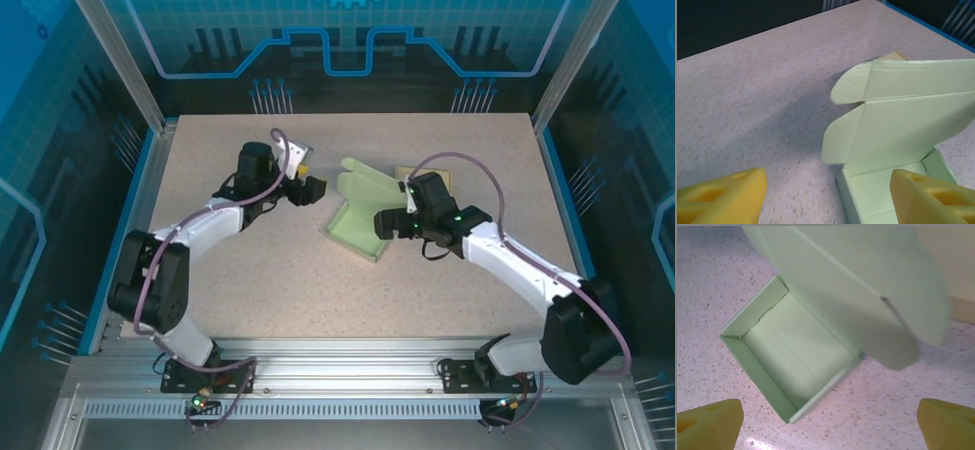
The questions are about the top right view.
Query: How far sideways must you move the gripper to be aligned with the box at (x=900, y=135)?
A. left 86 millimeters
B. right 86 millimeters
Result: B
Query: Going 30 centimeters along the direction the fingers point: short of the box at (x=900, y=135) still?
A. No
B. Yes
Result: A
